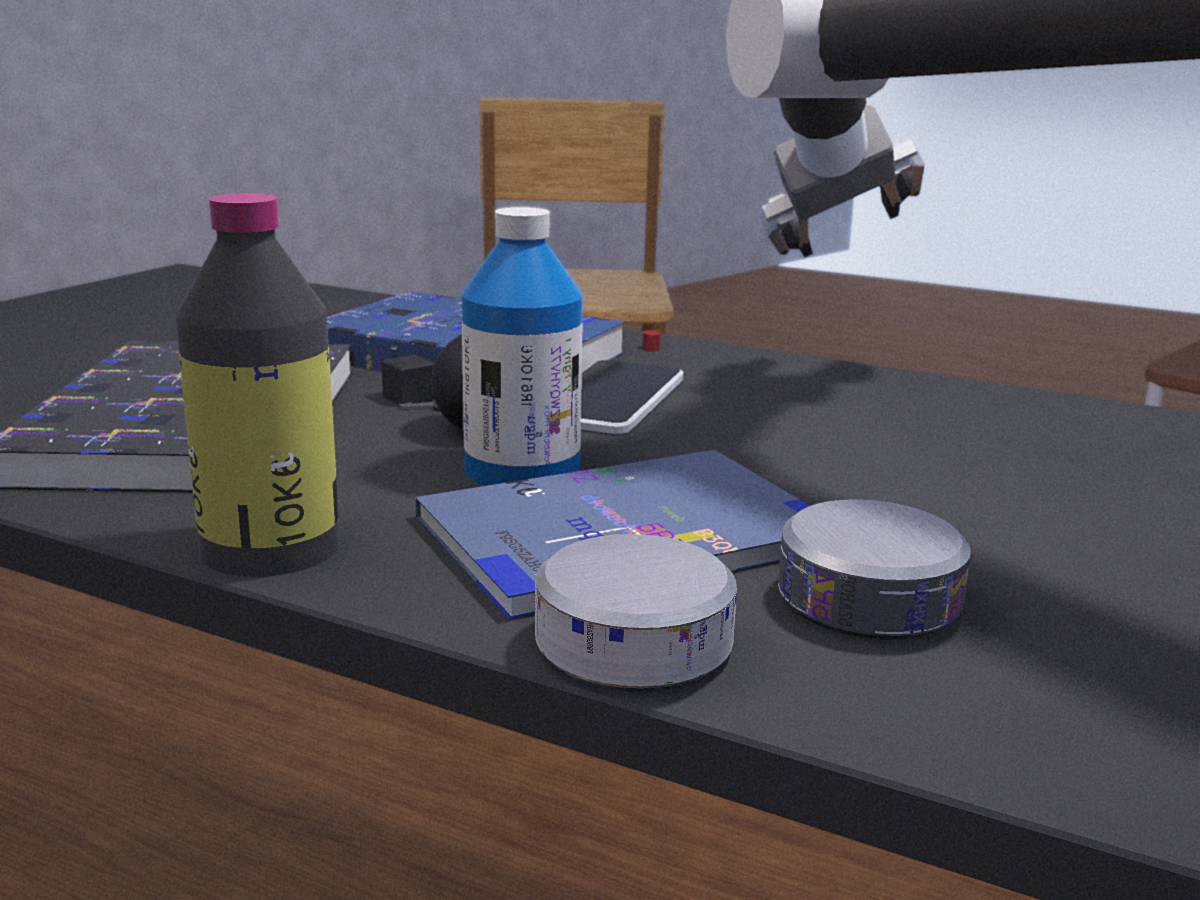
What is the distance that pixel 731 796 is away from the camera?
1.506 ft

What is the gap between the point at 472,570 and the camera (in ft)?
1.89

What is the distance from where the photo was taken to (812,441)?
77.1cm

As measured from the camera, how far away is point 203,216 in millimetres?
3335

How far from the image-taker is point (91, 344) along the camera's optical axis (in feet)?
3.13

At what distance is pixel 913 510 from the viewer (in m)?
0.57

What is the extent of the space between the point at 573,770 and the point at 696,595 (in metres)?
1.31

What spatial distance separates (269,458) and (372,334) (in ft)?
1.19

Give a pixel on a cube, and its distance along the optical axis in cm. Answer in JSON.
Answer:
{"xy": [407, 379], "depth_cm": 81.5}

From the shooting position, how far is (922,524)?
557 millimetres

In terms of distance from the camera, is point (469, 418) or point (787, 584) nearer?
point (787, 584)

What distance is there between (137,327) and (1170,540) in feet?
2.64

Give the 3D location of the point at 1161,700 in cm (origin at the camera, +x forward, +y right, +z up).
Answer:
(48.2, 22.7, -10.1)

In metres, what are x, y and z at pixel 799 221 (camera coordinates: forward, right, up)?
(0.830, 0.139, 0.159)

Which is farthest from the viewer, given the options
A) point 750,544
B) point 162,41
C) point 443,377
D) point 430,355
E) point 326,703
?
point 162,41

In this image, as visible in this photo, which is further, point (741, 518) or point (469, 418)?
point (469, 418)

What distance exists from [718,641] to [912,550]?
0.349ft

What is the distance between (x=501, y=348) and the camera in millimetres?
653
